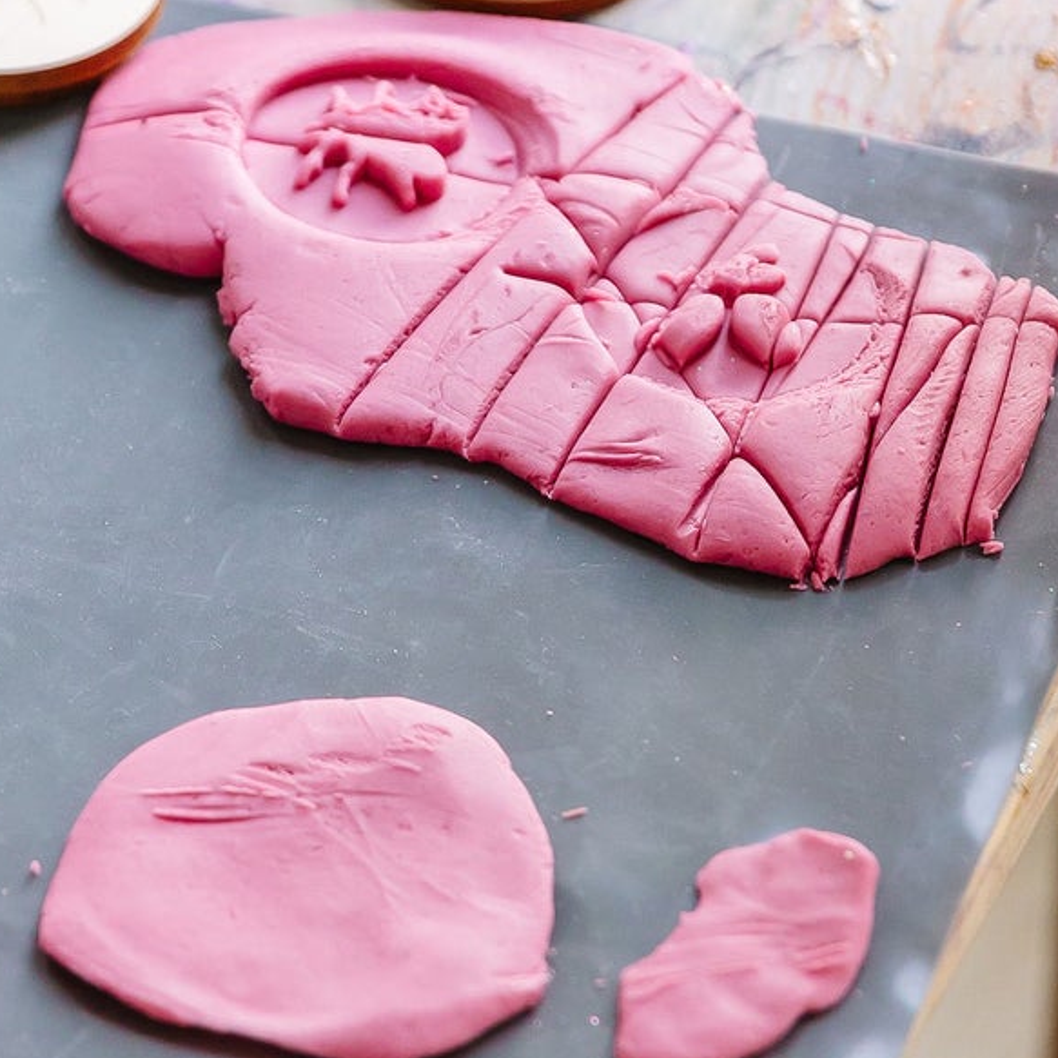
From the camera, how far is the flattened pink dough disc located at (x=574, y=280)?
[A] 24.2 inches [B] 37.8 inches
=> [B]
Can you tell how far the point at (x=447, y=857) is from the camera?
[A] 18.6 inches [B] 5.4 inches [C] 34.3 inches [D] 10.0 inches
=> [C]
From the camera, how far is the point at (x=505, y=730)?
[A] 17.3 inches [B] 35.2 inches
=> [B]
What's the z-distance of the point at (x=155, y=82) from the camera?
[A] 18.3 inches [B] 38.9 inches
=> [B]
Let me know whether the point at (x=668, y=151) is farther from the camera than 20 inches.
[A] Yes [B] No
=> [A]
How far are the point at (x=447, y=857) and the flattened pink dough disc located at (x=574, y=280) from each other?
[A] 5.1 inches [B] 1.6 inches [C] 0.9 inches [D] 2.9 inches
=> [A]
